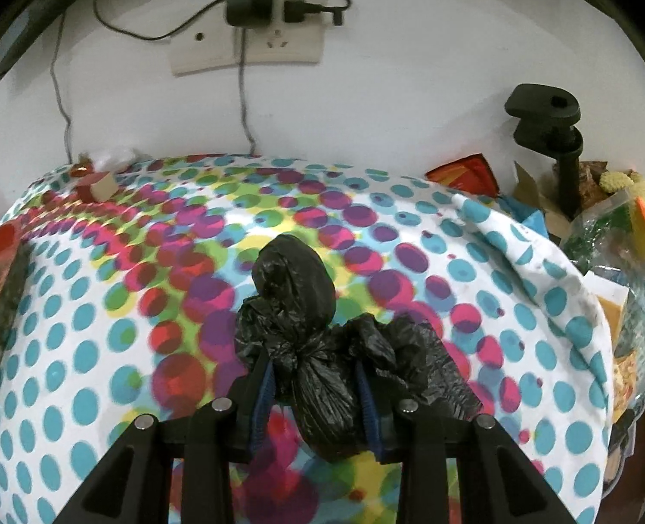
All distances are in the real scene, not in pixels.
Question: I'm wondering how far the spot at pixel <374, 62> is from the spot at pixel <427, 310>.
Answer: 23.2 cm.

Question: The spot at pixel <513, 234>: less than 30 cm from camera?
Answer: Yes.

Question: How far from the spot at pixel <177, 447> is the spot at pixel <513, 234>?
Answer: 23.1 cm.

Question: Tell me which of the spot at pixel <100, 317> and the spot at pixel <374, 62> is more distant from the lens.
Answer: The spot at pixel <374, 62>.

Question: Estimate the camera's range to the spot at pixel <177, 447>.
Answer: 5.4 cm.

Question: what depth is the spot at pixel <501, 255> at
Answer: 19.9 cm.

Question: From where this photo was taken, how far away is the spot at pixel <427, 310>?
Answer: 15.3 cm.

